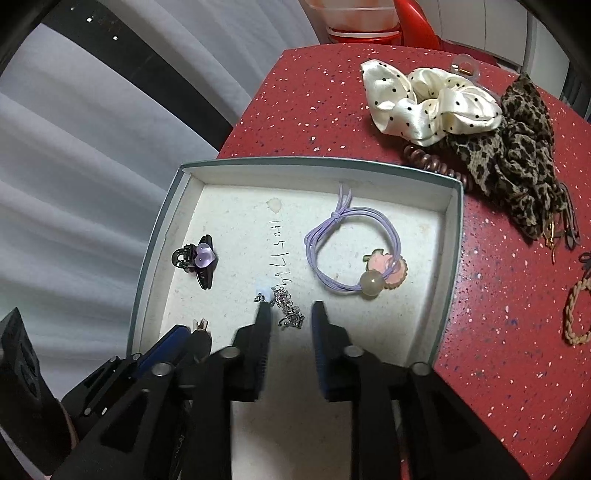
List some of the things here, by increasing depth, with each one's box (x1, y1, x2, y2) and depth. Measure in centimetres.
- white polka dot scrunchie: [361, 60, 502, 147]; 9.9 cm
- purple hair tie: [304, 184, 403, 296]; 11.1 cm
- brown spiral hair tie: [403, 144, 474, 192]; 11.5 cm
- silver chain jewelry: [254, 286, 305, 329]; 13.6 cm
- black hair claw clip: [171, 234, 218, 289]; 15.9 cm
- white cardboard box: [128, 157, 463, 480]; 16.6 cm

